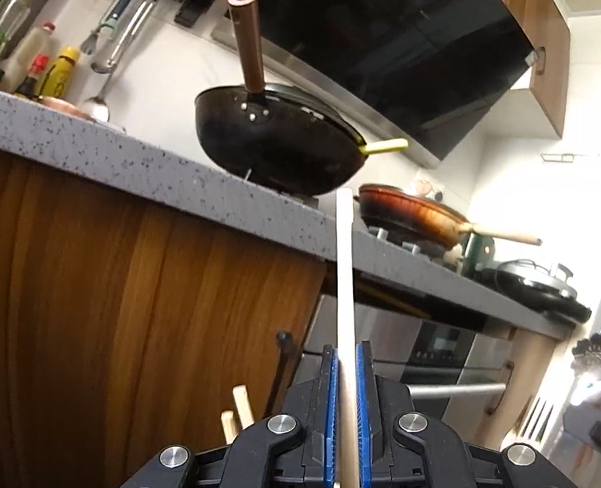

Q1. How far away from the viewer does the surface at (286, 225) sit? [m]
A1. 0.341

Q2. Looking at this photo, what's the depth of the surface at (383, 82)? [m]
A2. 0.950

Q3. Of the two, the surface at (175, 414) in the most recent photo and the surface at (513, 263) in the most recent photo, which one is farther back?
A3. surface at (513, 263) in the most recent photo

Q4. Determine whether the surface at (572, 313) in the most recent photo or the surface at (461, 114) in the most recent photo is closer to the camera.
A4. surface at (572, 313) in the most recent photo

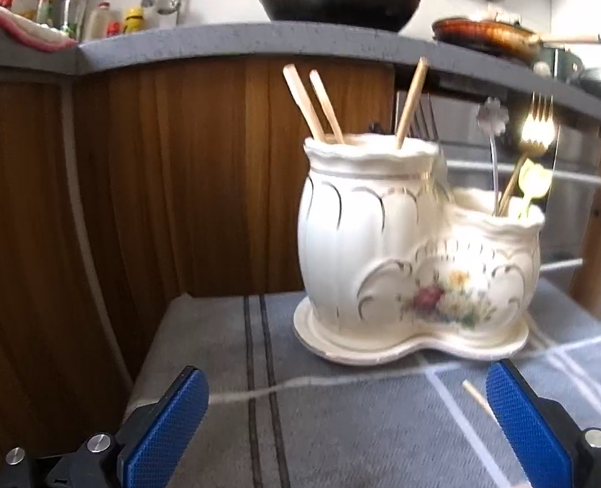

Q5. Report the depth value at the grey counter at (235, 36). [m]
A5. 0.378

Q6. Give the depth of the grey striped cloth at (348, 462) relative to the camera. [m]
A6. 0.163

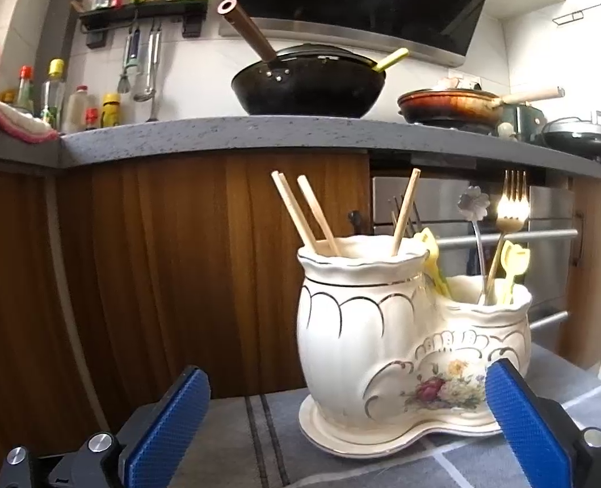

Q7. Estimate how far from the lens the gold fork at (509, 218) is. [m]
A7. 0.267

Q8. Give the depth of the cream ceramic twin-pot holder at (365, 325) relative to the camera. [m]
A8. 0.189

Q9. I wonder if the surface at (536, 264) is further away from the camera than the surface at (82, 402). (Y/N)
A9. Y

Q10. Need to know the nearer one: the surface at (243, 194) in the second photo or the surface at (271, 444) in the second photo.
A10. surface at (271, 444) in the second photo

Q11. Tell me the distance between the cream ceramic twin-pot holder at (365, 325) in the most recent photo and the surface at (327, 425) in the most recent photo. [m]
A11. 0.092

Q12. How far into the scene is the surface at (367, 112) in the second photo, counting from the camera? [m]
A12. 0.476

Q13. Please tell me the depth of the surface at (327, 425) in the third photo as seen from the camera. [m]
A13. 0.225

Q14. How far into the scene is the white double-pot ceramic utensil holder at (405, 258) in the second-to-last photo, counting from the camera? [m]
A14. 0.190

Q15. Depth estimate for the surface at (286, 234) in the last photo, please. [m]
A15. 0.497

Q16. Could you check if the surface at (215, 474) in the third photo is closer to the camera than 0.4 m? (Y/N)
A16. Y

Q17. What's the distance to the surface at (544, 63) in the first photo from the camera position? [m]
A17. 0.947

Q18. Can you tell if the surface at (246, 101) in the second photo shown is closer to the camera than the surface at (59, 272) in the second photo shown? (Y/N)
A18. N

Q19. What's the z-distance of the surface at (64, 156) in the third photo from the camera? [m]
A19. 0.369

